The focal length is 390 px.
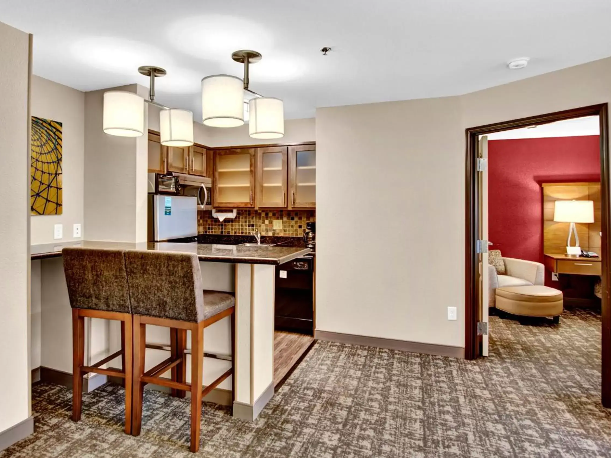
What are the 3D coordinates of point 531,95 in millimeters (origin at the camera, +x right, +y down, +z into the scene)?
(1667, -988, 2937)

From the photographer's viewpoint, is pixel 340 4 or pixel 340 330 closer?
pixel 340 4

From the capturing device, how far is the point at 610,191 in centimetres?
252

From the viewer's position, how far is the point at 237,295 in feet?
7.43

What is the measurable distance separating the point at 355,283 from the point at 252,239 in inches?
63.4

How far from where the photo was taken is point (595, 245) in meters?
5.10

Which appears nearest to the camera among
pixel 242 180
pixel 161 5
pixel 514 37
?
pixel 161 5

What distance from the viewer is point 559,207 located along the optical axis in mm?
5040

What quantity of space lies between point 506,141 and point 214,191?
13.0 ft

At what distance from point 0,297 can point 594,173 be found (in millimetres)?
6197

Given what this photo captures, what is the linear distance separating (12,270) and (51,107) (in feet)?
5.12

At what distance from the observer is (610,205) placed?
2524 mm

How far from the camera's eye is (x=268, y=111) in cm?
222

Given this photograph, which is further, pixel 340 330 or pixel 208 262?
pixel 340 330

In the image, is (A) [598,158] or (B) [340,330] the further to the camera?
(A) [598,158]

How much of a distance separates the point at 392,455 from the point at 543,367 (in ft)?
6.16

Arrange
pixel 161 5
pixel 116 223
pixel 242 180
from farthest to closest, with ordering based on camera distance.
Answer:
pixel 242 180, pixel 116 223, pixel 161 5

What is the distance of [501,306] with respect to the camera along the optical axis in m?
4.57

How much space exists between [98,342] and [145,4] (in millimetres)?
2049

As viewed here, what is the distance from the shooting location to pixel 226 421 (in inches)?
88.2

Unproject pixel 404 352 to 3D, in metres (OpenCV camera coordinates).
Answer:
(0.88, 1.10, 3.48)

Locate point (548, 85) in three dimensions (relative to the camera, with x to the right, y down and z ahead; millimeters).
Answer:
(1731, -1025, 2844)

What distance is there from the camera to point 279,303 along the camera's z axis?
13.3 feet
